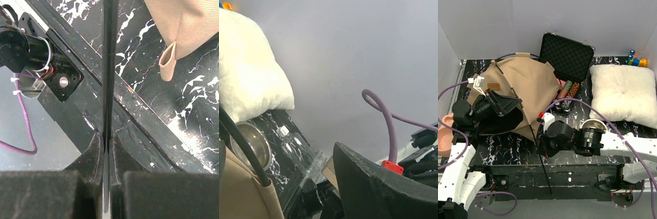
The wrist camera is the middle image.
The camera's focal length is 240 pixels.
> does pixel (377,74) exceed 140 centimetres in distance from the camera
no
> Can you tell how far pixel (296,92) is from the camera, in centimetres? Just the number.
88.3
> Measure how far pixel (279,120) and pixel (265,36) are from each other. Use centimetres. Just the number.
31.4
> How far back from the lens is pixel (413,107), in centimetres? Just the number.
81.8
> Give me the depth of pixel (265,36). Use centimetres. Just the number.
85.0
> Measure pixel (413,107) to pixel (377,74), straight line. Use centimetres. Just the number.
15.4
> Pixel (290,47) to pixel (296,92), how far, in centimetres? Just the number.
16.5
